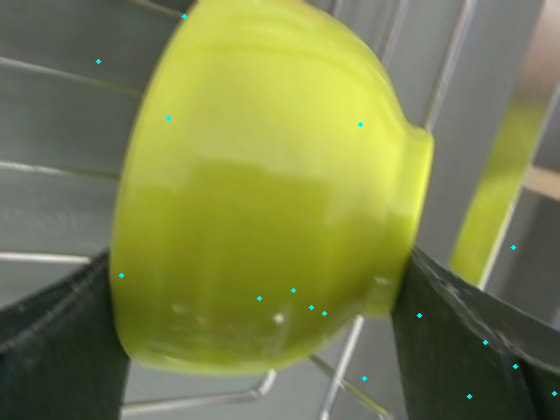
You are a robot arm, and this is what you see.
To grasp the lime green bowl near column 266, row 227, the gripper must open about 6.5 cm.
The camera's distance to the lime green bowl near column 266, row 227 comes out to 11.0 cm.
